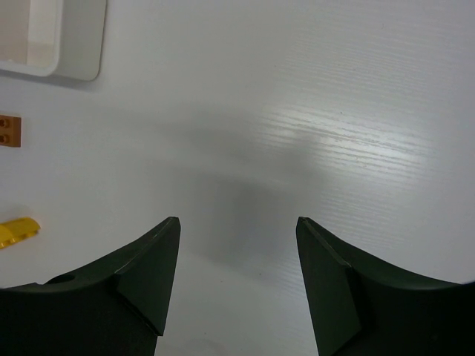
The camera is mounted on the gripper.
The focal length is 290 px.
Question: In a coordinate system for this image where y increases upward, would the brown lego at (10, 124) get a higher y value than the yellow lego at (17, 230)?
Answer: yes

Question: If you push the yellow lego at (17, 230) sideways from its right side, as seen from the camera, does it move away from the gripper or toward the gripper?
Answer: away from the gripper

